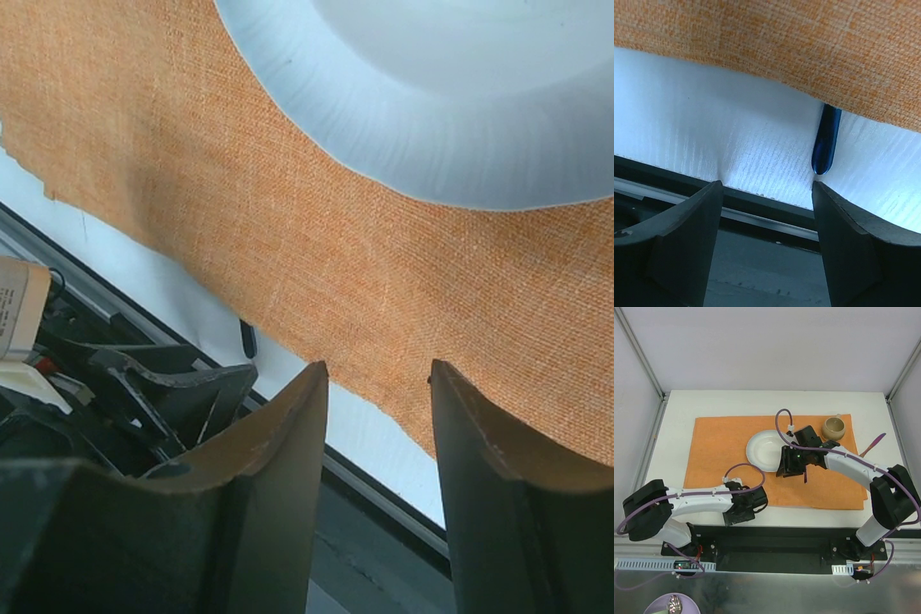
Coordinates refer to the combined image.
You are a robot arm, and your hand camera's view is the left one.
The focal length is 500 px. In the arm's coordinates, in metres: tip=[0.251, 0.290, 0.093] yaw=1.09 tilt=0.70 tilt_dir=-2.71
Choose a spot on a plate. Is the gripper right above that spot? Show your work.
Plate: pixel (484, 89)
Where the gripper would land: (476, 291)
Error right in the picture ≈ 0.006 m
Error up in the picture ≈ 0.075 m
Picture right, in the arm's axes = (cos(yaw), sin(yaw)) = (cos(1.09), sin(1.09)) = (0.462, 0.887)
Picture up, in the arm's axes = (-sin(yaw), cos(yaw)) = (-0.887, 0.462)
Move = error right × picture right + error up × picture up = 0.006 × (0.462, 0.887) + 0.075 × (-0.887, 0.462) = (-0.064, 0.040) m
Goal = tip + move = (0.251, 0.290) + (-0.064, 0.040) = (0.187, 0.330) m
Distance to move = √((-0.064)² + 0.040²) = 0.075 m
Lined up (within 0.02 m)? 0.075 ≥ 0.02, so no
